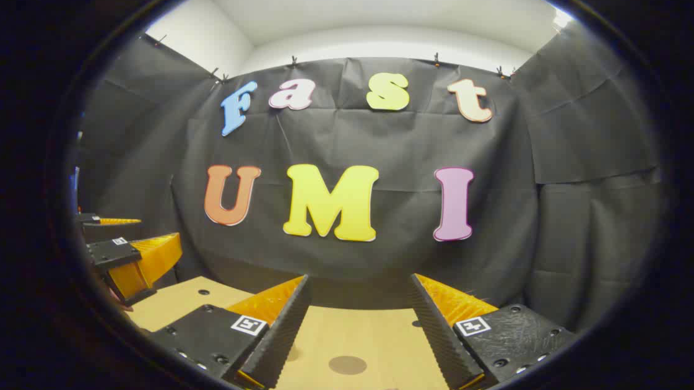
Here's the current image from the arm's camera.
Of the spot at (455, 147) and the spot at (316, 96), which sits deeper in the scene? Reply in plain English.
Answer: That's the spot at (316, 96).
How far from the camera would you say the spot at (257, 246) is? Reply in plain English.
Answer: The spot at (257, 246) sits about 686 mm away.
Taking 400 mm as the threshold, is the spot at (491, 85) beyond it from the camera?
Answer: Yes.
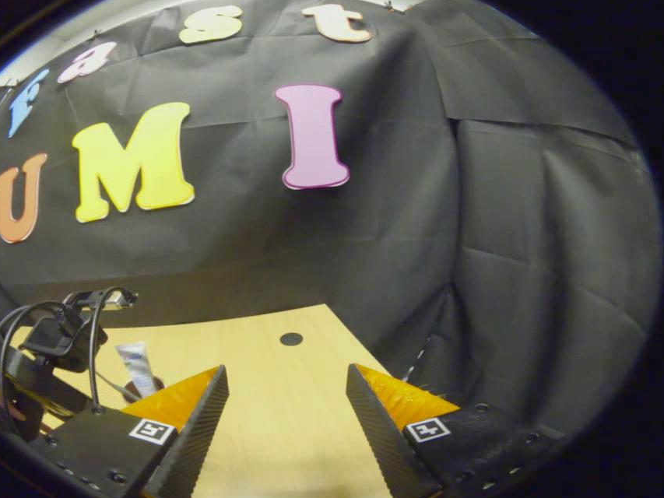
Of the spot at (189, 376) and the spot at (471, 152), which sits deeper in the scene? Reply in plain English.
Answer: That's the spot at (471, 152).
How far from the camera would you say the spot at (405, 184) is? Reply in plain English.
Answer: The spot at (405, 184) sits about 644 mm away.
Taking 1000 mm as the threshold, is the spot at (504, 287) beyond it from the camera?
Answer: No.
